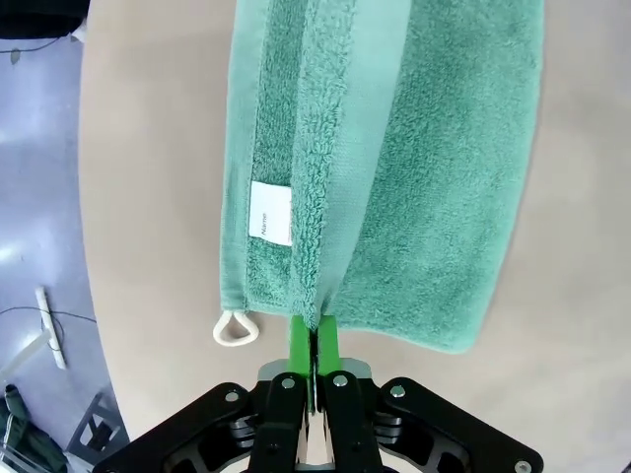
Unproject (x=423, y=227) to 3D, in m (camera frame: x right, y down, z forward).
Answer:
(0.060, -0.009, 0.188)

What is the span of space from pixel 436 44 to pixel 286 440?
0.180m

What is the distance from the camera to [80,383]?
5.358ft

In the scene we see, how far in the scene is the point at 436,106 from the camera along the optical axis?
0.165 meters

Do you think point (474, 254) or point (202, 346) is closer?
point (474, 254)

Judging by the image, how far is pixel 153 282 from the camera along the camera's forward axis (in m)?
0.224

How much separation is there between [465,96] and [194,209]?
6.44 inches

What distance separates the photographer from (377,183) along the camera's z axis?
7.19 inches

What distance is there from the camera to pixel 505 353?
21.2 centimetres

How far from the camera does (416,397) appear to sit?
0.313 ft

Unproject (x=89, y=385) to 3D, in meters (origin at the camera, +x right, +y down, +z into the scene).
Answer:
(-1.262, 0.798, 1.621)

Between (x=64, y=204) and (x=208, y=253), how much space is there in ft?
4.673

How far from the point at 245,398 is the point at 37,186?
5.463 ft

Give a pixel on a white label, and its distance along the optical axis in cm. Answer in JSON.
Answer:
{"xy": [270, 212], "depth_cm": 19.6}

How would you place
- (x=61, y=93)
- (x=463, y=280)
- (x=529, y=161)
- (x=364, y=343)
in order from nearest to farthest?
(x=529, y=161), (x=463, y=280), (x=364, y=343), (x=61, y=93)

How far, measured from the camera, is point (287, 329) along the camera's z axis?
0.732 feet

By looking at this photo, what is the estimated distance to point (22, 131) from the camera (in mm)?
1141

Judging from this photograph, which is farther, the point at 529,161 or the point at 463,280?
the point at 463,280
